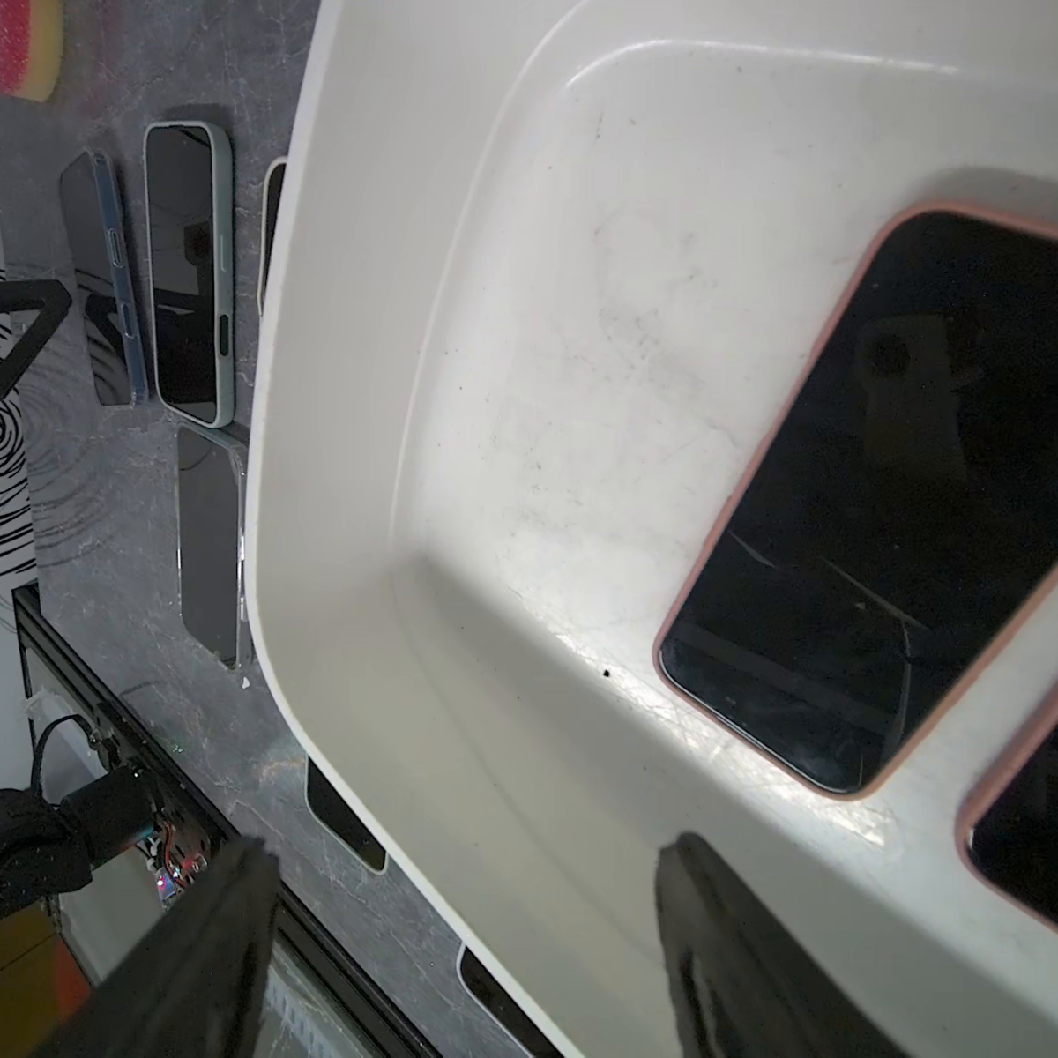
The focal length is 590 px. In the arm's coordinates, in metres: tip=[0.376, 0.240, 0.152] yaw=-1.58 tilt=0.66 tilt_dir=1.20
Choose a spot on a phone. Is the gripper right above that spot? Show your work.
Phone: pixel (186, 148)
Going straight down, the gripper lands at: (700, 610)
Offset right in the picture ≈ -0.286 m
Offset up in the picture ≈ 0.178 m
Picture right, in the arm's axes = (cos(yaw), sin(yaw)) = (cos(-1.58), sin(-1.58)) = (-0.009, -1.000)
Picture up, in the arm's axes = (-sin(yaw), cos(yaw)) = (1.000, -0.009)
Move = offset right · picture right + offset up · picture up = -0.286 · (-0.009, -1.000) + 0.178 · (1.000, -0.009) = (0.181, 0.284) m
Target = tip + move = (0.376, 0.240) + (0.181, 0.284) = (0.557, 0.524) m
Length of the move = √(0.181² + 0.284²) = 0.337 m
Lined up (within 0.02 m)? 0.337 ≥ 0.02, so no
